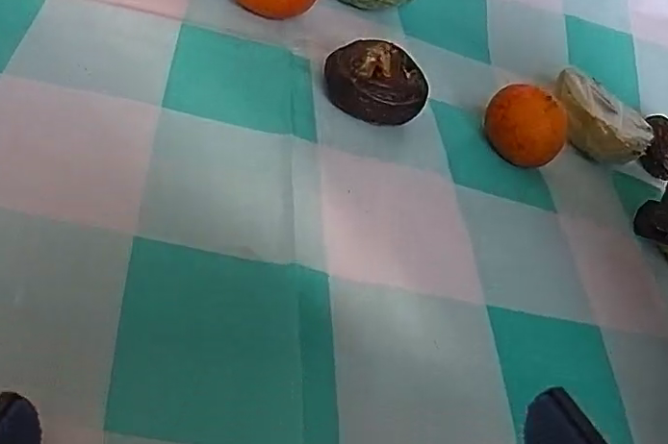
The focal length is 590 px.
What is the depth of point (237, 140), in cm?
19.8
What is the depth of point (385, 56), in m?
0.222
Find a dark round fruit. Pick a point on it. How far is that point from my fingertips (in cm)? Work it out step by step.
Where the fingertips would meet: pixel (284, 385), depth: about 13.1 cm
Dark round fruit: pixel (374, 84), depth: about 22.1 cm
Forward = object depth - fingertip depth = 22.1 - 13.1 = 9.0 cm
Right of the fingertips: about 3.4 cm
Down from the fingertips: about -9.1 cm
Total distance = sqrt(forward^2 + right^2 + down^2) = sqrt(9.0^2 + 3.4^2 + (-9.1)^2) = 13.2 cm
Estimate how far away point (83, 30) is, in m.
0.210
